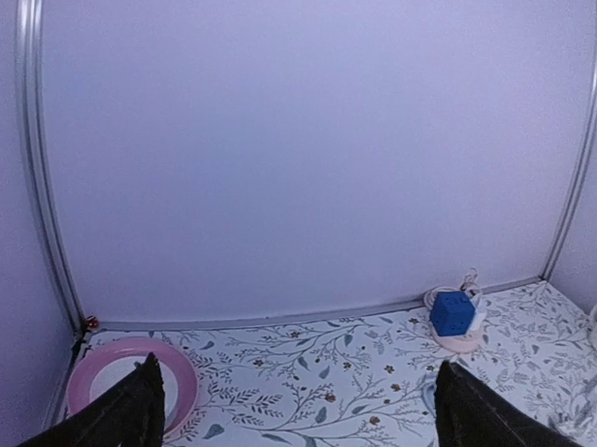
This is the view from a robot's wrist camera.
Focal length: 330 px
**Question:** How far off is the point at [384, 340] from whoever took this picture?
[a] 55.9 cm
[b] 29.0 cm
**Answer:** a

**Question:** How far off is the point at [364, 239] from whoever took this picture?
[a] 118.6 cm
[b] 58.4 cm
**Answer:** b

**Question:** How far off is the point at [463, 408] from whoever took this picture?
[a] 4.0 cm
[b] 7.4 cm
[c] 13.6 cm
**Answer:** b

